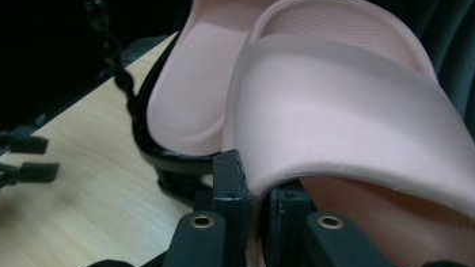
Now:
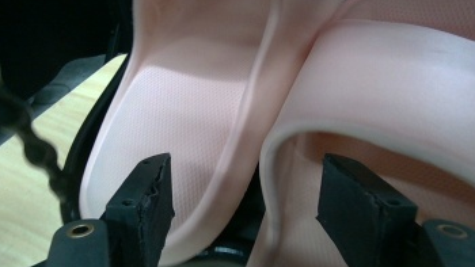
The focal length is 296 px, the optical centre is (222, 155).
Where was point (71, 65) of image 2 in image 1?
[137, 43]
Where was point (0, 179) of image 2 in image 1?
[84, 120]
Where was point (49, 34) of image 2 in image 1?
[121, 13]
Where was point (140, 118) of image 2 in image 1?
[192, 59]
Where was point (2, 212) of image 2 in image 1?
[84, 143]
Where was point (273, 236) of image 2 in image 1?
moved
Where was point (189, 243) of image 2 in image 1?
[216, 140]
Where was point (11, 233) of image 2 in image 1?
[91, 158]
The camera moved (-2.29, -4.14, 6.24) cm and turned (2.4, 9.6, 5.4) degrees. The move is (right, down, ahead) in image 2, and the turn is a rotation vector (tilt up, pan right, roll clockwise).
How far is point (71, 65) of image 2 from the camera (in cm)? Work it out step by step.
Same point in image 1: (137, 43)
Lens distortion: small
Corrected for the turn = (137, 43) rotated by (-2.4, -9.6, -5.4) degrees = (71, 61)
Disparity in y = 61 - 65 = -4 px, too small to triangulate
Depth by eye ~ 140.2 cm
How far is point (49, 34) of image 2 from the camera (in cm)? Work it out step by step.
Same point in image 1: (121, 13)
Lens distortion: small
Corrected for the turn = (121, 13) rotated by (-2.4, -9.6, -5.4) degrees = (51, 31)
Disparity in y = 31 - 34 = -3 px, too small to triangulate
Depth by eye ~ 125.1 cm
